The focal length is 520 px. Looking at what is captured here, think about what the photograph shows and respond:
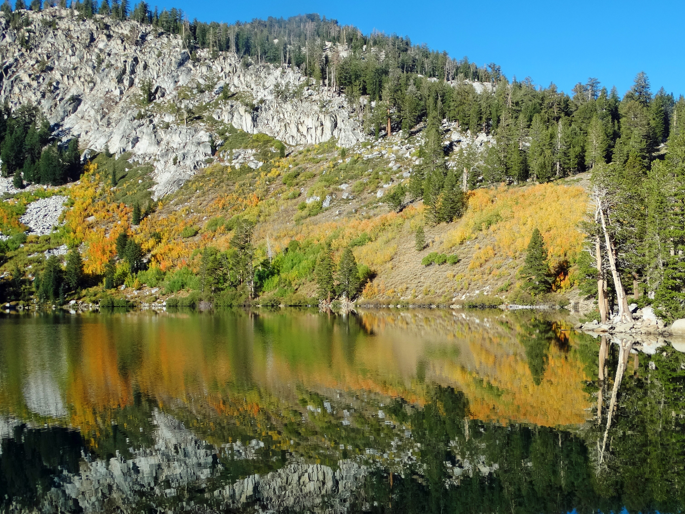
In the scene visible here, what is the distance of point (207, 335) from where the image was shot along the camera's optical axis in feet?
142

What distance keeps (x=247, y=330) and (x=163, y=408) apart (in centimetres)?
2804

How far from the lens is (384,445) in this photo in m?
14.3

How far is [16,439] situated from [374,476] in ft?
37.3

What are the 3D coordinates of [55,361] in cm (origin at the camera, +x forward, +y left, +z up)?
(3124, 1676, -615)

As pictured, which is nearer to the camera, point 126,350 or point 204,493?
point 204,493

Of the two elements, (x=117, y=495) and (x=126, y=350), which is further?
(x=126, y=350)

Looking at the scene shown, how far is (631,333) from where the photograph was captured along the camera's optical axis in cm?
3599

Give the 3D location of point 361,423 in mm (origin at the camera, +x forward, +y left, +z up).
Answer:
(16469, -602, -5328)

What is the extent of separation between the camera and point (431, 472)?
12.3 m

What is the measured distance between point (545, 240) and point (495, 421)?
173 ft

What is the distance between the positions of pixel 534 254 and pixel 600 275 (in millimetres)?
20704

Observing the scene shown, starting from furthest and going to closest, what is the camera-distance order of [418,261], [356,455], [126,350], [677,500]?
[418,261], [126,350], [356,455], [677,500]

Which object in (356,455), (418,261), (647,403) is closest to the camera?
(356,455)

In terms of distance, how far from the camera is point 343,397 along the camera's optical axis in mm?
20031

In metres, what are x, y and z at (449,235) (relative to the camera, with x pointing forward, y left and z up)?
(75.89, -15.64, 3.07)

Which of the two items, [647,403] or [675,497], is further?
[647,403]

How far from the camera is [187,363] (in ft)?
95.7

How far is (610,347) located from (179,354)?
26194 millimetres

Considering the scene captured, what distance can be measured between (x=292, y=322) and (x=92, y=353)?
2341cm

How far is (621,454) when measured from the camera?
1265 cm

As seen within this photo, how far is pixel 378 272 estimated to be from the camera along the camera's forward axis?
78227mm

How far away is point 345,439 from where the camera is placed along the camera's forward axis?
15.0 meters
